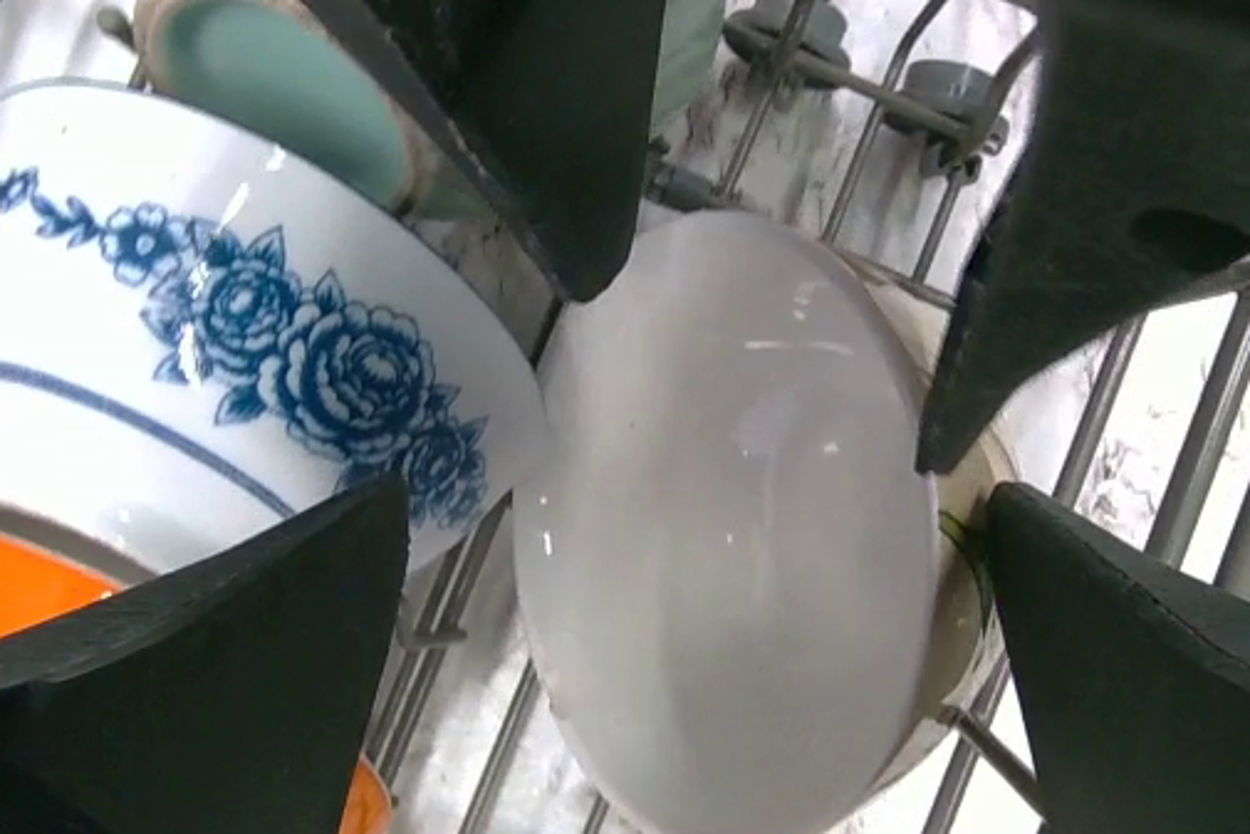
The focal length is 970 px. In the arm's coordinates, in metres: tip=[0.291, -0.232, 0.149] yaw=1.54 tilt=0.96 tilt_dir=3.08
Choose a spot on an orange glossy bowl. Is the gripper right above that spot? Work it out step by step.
Orange glossy bowl: pixel (6, 587)
Going straight down, the gripper lands at: (702, 488)
Offset right in the picture ≈ -0.110 m
Offset up in the picture ≈ -0.012 m
Picture right, in the arm's axes = (cos(yaw), sin(yaw)) = (cos(1.54), sin(1.54)) = (0.031, 1.000)
Picture up, in the arm's axes = (-sin(yaw), cos(yaw)) = (-1.000, 0.031)
Move = offset right × picture right + offset up × picture up = -0.110 × (0.031, 1.000) + (-0.012) × (-1.000, 0.031) = (0.009, -0.110) m
Target = tip + move = (0.291, -0.232) + (0.009, -0.110) = (0.300, -0.342) m
Length of the move = √(0.009² + (-0.110)²) = 0.110 m
Lined up (within 0.02 m)? 0.110 ≥ 0.02, so no
